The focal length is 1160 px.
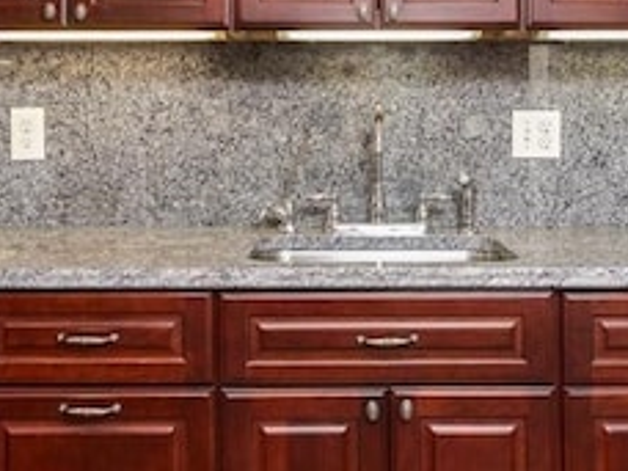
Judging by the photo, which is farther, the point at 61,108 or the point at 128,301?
the point at 61,108

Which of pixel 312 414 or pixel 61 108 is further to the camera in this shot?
pixel 61 108

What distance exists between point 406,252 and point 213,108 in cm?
59

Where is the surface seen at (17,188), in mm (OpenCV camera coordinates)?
(-704, -113, 2831)

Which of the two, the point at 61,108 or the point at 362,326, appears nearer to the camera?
the point at 362,326

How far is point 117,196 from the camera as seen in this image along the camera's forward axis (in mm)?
2820

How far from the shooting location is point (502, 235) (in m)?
2.66

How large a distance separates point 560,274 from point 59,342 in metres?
0.91

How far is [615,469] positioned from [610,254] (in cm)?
42

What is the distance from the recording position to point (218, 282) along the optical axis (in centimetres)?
209

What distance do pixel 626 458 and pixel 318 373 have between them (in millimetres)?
572

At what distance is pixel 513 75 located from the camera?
275cm

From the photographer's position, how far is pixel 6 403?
7.01 feet

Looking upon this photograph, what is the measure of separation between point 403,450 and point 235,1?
1004 millimetres

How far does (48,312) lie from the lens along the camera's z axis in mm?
2124

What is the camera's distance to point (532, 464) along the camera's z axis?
6.80 feet

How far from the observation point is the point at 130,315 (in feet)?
6.93

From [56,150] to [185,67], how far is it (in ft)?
1.20

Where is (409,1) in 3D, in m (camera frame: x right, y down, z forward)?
(0.20, -0.49, 2.42)

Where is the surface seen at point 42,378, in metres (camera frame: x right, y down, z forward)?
(-0.48, 0.26, 2.13)

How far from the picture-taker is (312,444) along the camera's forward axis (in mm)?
2099
